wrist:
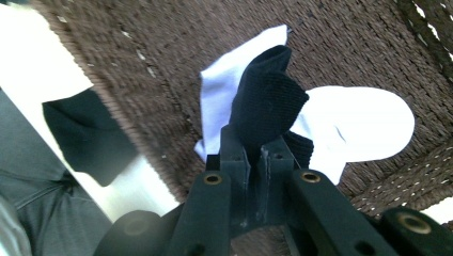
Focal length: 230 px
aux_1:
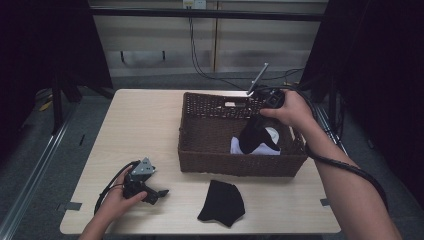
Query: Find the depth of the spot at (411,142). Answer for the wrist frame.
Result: About 9.5 in
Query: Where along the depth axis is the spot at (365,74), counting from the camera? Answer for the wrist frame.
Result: About 9.4 in
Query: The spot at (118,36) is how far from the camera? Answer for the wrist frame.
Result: About 9.3 in
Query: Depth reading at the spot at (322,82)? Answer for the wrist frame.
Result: About 9.7 in
